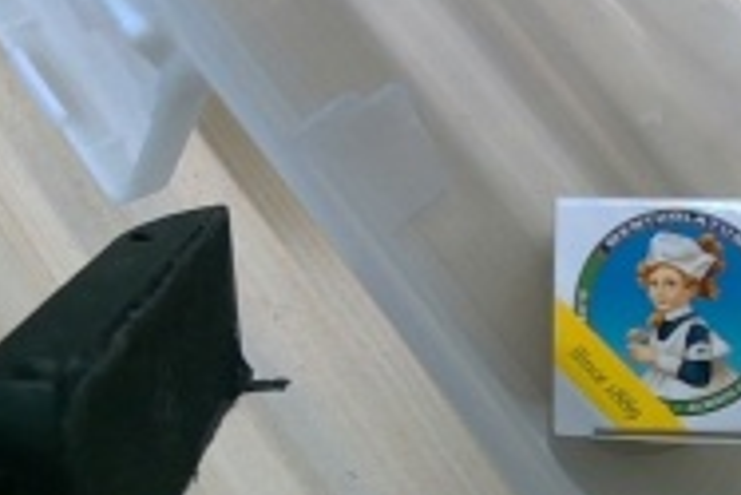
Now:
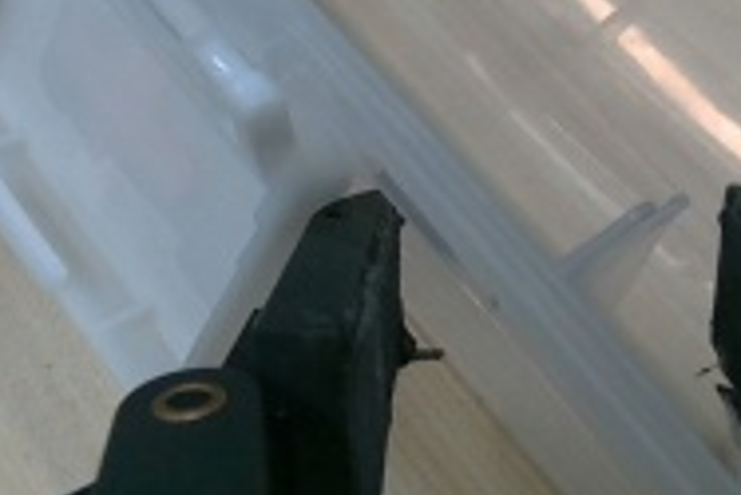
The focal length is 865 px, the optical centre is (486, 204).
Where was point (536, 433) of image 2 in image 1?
[421, 228]
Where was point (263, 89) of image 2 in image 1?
[140, 23]
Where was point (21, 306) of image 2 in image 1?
[54, 138]
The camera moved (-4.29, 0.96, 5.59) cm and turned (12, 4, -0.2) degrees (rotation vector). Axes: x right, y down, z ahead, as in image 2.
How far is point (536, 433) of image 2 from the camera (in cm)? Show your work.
In image 1: (421, 228)
Lens distortion: small
Without the rotation = (421, 228) rotated by (-12, -4, 0.2) degrees = (356, 414)
Shift in x = 356 − 536 = -180 px
Pixels from centre = 356 − 486 = -130 px
Depth = (focal length × move right − pixels from centre × move ahead) ÷ shift = (865 × (-4.29) − (-130) × 5.59) ÷ (-180) = (-3710.85 − (-726.7)) ÷ (-180) = -2984.15 ÷ (-180) = 16.6 cm
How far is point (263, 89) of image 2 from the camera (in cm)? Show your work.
In image 1: (140, 23)
Lens distortion: small
Without the rotation = (140, 23) rotated by (-12, -4, 0.2) degrees = (77, 203)
Shift in x = 77 − 263 = -186 px
Pixels from centre = 77 − 486 = -409 px
Depth = (focal length × move right − pixels from centre × move ahead) ÷ shift = (865 × (-4.29) − (-409) × 5.59) ÷ (-186) = (-3710.85 − (-2286.31)) ÷ (-186) = -1424.54 ÷ (-186) = 7.7 cm
